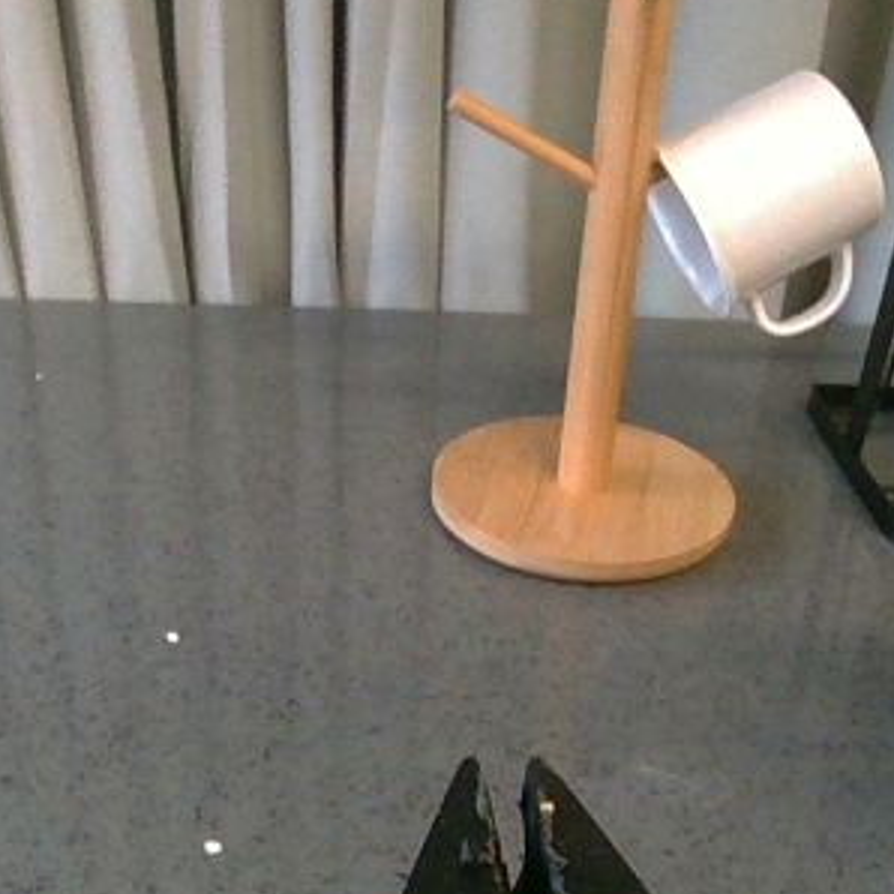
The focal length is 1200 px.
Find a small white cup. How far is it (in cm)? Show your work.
Location: (769, 190)
Endpoints: (682, 271), (875, 155)
Size in the image = sqrt((875 - 682)^2 + (271 - 155)^2) = 225 px
True size: about 7.9 cm
Depth = focal length * true size / size in the image = 1200 * 7.9 / 225 = 42.1 cm
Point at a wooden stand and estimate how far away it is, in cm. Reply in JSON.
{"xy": [583, 493], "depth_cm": 49.7}
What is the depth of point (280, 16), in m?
0.633
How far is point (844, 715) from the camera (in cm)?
39.8
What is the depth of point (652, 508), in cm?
48.9
